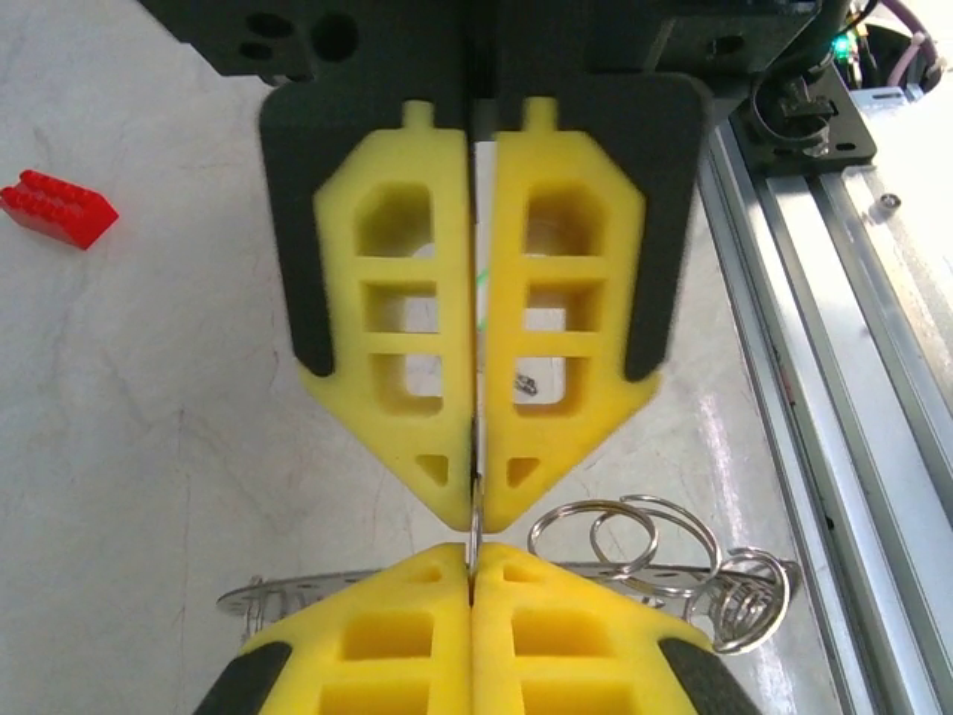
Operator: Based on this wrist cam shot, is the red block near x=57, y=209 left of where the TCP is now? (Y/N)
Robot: Y.
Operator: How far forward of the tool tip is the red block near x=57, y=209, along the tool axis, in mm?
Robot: 284 mm.
